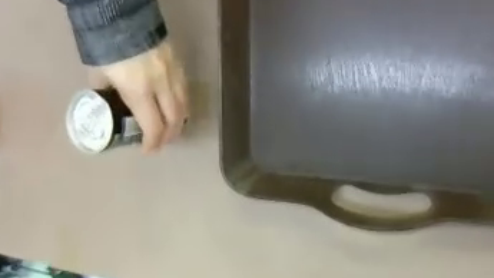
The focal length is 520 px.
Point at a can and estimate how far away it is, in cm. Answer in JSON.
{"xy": [100, 123], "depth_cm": 39.3}
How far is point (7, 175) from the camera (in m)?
0.629
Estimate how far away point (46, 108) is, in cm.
57.1
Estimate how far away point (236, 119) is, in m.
0.457
